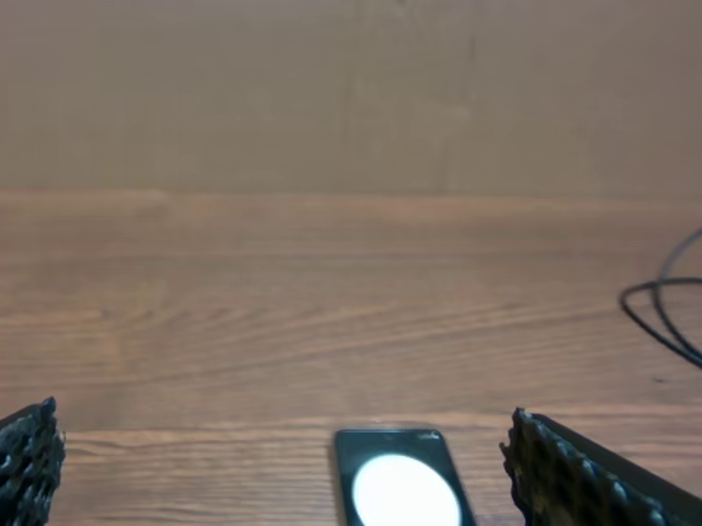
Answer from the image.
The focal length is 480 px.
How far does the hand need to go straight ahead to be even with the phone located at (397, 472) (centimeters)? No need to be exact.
That'd be 12 cm.

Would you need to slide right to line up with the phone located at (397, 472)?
Yes.

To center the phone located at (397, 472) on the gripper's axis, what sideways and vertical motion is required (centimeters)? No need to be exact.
Shift 6 cm right and 16 cm down.

